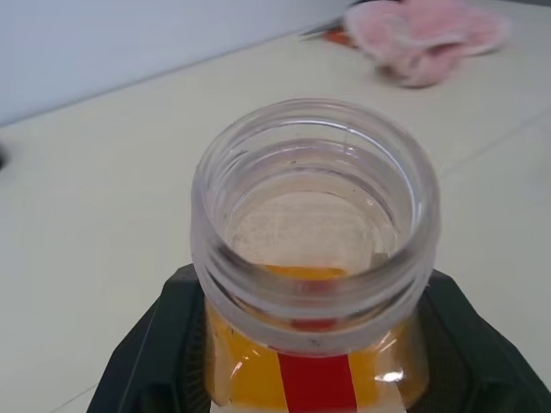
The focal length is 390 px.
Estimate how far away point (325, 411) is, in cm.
6.5
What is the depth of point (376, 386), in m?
0.067
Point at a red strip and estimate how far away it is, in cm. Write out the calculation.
Pixel: (318, 385)
Endpoints: (285, 396), (352, 382)
Span in pixels = sqrt((352 - 285)^2 + (396 - 382)^2) = 68 px
Real span ≈ 1.2 cm
Distance from the camera = focal length * real span / span in pixels = 390 * 1.2 / 68 = 6.9 cm
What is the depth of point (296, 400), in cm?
6.5
